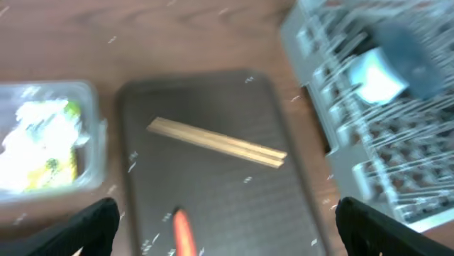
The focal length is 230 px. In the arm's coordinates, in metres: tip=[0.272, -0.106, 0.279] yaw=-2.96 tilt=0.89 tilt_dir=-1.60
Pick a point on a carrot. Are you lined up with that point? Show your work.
Carrot: at (183, 235)
Spot straight below the gripper: (182, 222)
Gap right in the image: about 0.003 m
Gap up in the image: about -0.017 m
Image right, in the arm's axes = (cos(yaw), sin(yaw)) = (cos(-2.96), sin(-2.96)) = (-0.984, -0.181)
Image up, in the arm's axes = (-sin(yaw), cos(yaw)) = (0.181, -0.984)
Move = gap right * image right + gap up * image up = 0.003 * (-0.984, -0.181) + (-0.017) * (0.181, -0.984) = (-0.006, 0.016) m
Goal = tip + move = (0.272, -0.106) + (-0.006, 0.016) = (0.266, -0.090) m
Length of the move = sqrt((-0.006)^2 + 0.016^2) = 0.017 m
Lined up (within 0.02 m)? 0.017 < 0.02, so yes
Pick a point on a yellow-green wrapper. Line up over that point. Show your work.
Yellow-green wrapper: at (61, 163)
Spot straight below the gripper: (182, 222)
Gap right in the image: about -0.177 m
Gap up in the image: about 0.074 m
Image right, in the arm's axes = (cos(yaw), sin(yaw)) = (cos(-2.96), sin(-2.96)) = (-0.984, -0.181)
Image up, in the arm's axes = (-sin(yaw), cos(yaw)) = (0.181, -0.984)
Move = gap right * image right + gap up * image up = -0.177 * (-0.984, -0.181) + 0.074 * (0.181, -0.984) = (0.188, -0.041) m
Goal = tip + move = (0.272, -0.106) + (0.188, -0.041) = (0.460, -0.147) m
Length of the move = sqrt(0.188^2 + (-0.041)^2) = 0.192 m
Already lined up (within 0.02 m)? 0.192 >= 0.02, so no
